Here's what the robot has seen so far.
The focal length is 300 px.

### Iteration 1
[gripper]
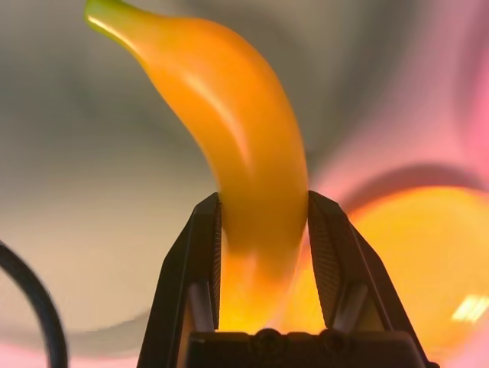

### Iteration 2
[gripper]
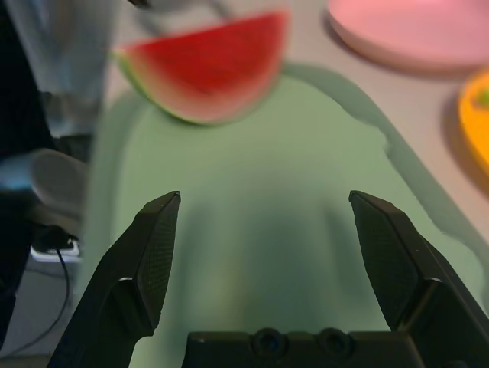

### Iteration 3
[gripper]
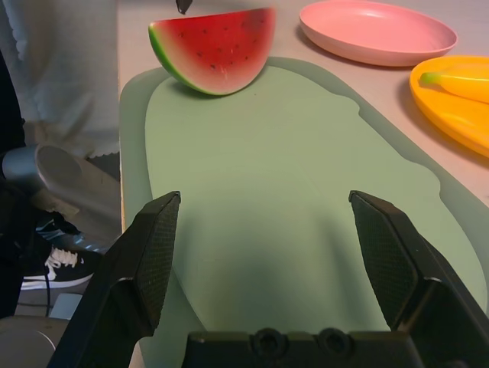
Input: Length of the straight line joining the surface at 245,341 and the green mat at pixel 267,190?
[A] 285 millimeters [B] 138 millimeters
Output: B
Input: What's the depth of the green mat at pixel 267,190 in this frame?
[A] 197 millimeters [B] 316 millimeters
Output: A
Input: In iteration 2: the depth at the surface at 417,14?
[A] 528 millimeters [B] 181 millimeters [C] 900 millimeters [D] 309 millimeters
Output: D
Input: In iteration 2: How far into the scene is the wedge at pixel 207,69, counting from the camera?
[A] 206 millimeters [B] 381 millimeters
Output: A
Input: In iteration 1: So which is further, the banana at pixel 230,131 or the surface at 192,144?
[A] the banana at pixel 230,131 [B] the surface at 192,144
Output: B
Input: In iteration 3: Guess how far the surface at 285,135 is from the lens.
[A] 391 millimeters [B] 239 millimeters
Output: B
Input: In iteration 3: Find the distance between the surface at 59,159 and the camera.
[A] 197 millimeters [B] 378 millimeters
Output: B
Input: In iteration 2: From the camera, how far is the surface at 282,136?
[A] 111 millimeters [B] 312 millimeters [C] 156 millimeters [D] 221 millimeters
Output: D
